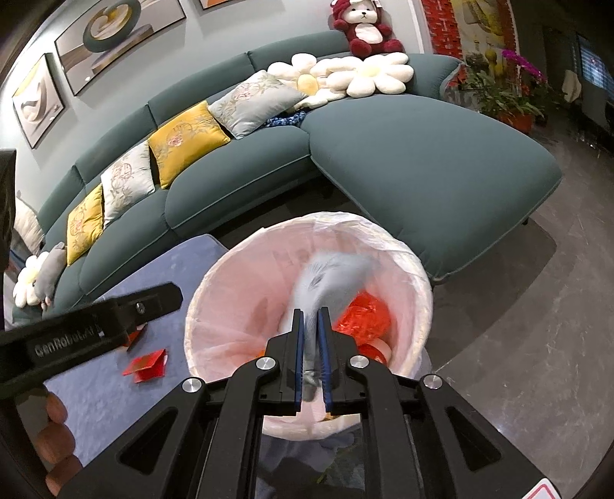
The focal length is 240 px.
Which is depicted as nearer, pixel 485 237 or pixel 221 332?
pixel 221 332

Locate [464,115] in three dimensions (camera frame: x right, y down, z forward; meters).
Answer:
(0.598, -0.547, 0.647)

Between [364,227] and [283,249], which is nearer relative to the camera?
[364,227]

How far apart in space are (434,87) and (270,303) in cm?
128.9

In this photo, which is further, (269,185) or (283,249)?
(269,185)

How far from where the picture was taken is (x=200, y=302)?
0.812 ft

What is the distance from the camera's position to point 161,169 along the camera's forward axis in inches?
40.22

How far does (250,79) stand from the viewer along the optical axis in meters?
1.024

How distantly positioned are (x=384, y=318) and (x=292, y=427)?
184 mm

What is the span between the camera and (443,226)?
0.419 meters

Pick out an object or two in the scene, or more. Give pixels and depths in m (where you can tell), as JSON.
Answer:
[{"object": "teal sectional sofa", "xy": [422, 161], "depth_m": 0.531}, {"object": "red envelope packet", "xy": [148, 363], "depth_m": 0.287}, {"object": "pale blue-grey plastic bag", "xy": [330, 276]}, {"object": "white-lined trash bin", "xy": [215, 292], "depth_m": 0.272}]

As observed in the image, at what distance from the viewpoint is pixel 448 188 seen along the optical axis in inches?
17.99

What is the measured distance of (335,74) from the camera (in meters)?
1.054

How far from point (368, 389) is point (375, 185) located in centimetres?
56.0

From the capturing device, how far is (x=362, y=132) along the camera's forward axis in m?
0.713

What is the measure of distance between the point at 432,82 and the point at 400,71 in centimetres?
18.2

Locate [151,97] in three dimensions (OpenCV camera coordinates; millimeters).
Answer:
(-1052, -1068, 1055)

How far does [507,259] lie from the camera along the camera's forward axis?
26.55 inches
